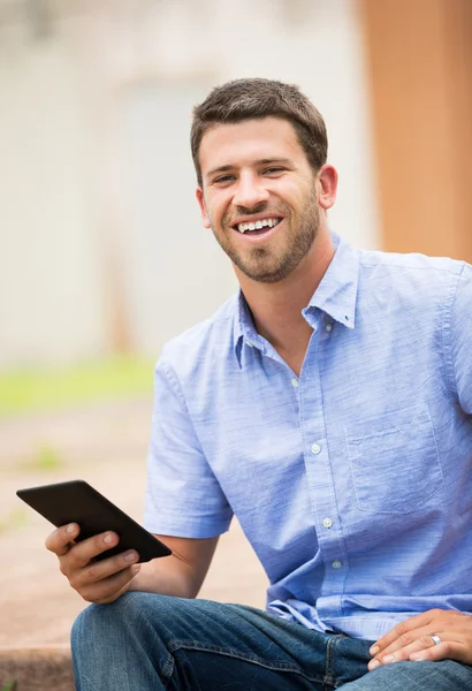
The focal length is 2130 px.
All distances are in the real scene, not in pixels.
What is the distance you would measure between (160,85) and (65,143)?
4.18 feet

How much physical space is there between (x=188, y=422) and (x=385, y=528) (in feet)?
2.50

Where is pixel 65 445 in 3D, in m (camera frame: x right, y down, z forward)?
(-1.16, 0.67, 14.45)

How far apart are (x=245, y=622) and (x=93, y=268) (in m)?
14.8

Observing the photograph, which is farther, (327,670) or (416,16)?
(416,16)

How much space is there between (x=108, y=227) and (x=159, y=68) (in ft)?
5.58

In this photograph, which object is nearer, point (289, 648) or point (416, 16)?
point (289, 648)

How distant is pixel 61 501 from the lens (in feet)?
14.3

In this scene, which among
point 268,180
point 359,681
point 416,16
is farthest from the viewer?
point 416,16

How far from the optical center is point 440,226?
13.5 meters

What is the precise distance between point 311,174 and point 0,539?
4.74 m

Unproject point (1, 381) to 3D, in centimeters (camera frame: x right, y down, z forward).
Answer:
(-219, 34, 1995)

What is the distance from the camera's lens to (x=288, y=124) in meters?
5.05

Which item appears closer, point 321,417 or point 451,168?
point 321,417

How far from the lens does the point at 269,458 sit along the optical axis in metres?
4.85

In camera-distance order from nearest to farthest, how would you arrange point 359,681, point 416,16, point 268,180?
point 359,681 < point 268,180 < point 416,16

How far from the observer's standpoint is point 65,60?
1883 centimetres

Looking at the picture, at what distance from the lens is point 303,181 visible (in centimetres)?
500

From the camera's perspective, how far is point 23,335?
65.7 feet

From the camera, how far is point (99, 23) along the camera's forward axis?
60.0ft

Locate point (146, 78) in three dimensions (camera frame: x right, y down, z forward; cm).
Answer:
(-78, -232, 1858)

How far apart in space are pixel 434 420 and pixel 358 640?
0.51m

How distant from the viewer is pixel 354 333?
481cm
